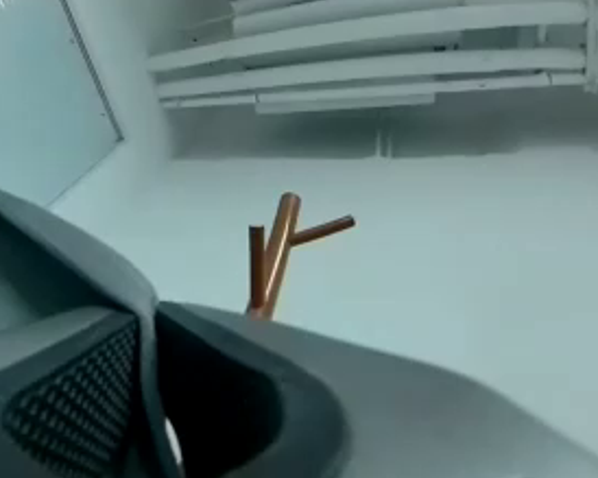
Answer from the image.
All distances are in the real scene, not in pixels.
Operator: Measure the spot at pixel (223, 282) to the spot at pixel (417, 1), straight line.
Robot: It comes to 114.2 cm.
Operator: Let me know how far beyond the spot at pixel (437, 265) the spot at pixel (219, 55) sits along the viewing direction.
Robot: It's 19.5 cm deeper.
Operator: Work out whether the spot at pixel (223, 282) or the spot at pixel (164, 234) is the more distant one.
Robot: The spot at pixel (164, 234) is further away.
